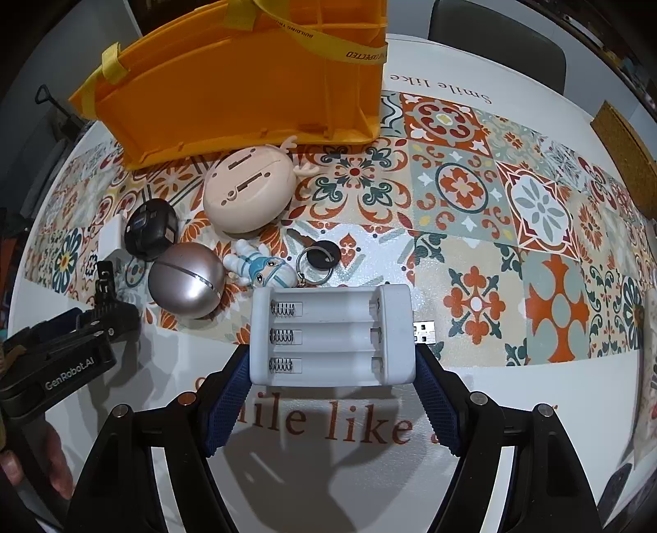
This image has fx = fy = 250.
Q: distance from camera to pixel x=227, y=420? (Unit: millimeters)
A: 75
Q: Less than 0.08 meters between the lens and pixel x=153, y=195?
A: no
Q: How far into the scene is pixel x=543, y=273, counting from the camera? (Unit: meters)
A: 0.155
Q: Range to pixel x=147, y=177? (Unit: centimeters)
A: 21.2
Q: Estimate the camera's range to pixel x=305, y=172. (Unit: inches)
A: 6.1
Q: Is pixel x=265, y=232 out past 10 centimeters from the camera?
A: yes
